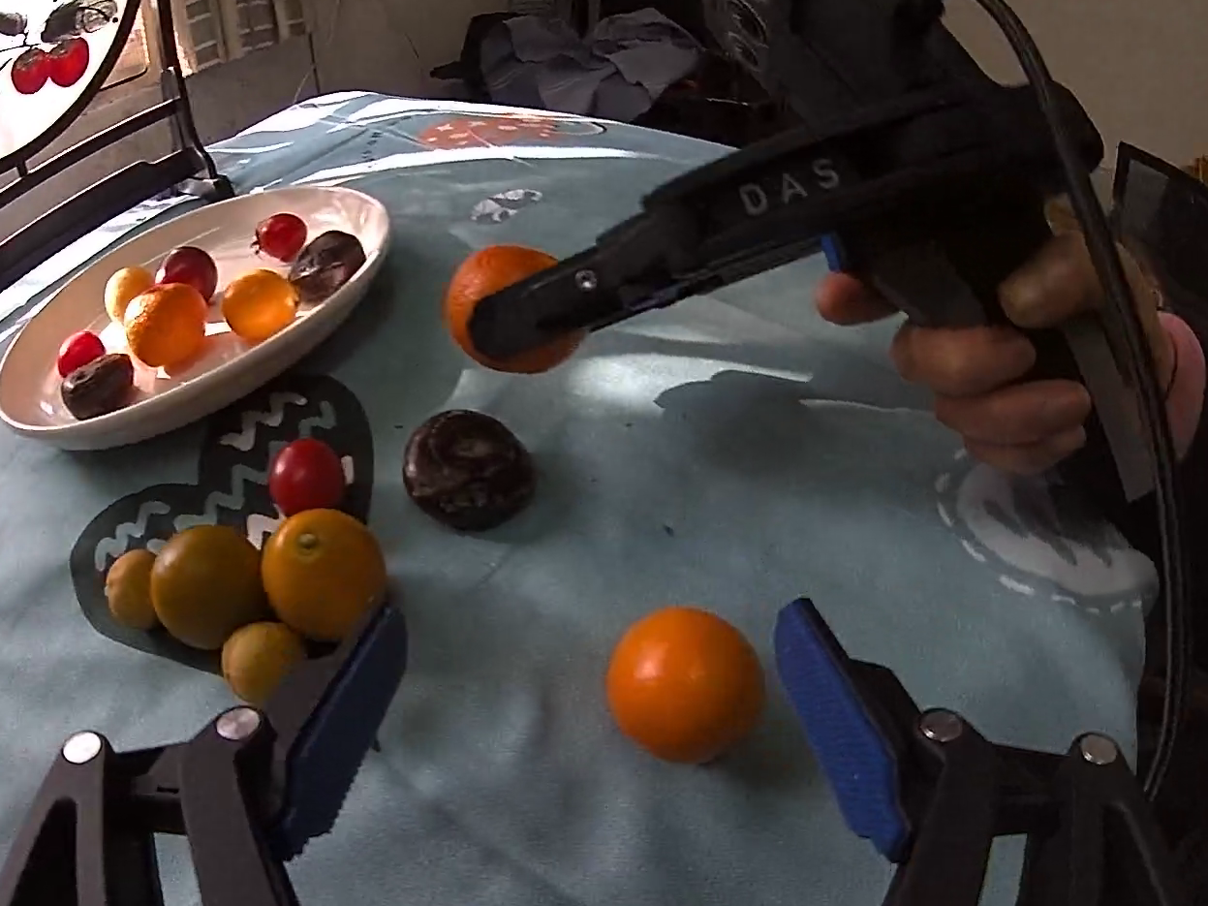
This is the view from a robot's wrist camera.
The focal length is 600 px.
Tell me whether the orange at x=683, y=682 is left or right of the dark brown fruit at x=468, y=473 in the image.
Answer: right
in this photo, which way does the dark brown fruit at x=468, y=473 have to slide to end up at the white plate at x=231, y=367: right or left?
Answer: left
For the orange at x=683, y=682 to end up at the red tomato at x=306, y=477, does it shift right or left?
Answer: left
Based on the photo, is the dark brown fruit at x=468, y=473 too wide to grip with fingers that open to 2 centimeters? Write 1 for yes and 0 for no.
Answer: 1
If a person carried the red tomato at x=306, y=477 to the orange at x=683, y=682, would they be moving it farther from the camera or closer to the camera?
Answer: closer
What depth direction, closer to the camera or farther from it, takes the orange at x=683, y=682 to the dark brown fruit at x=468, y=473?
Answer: farther
